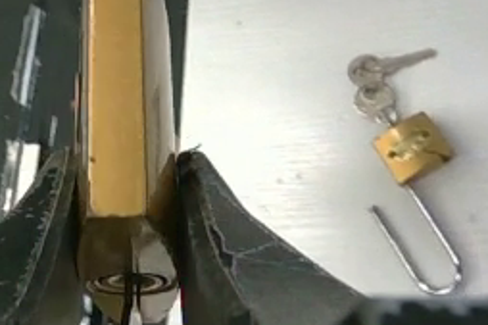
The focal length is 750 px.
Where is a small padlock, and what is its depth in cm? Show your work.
Location: (414, 149)
Opposite edges: (387, 165), (438, 131)
Size in pixels = √((438 - 387)² + (165 - 131)²) = 61 px
Real size ≈ 2.9 cm
Depth = focal length × real size / size in pixels = 750 × 2.9 / 61 = 35.7 cm
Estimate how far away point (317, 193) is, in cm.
38.3
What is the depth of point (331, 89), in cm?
40.2
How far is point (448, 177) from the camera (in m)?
0.36
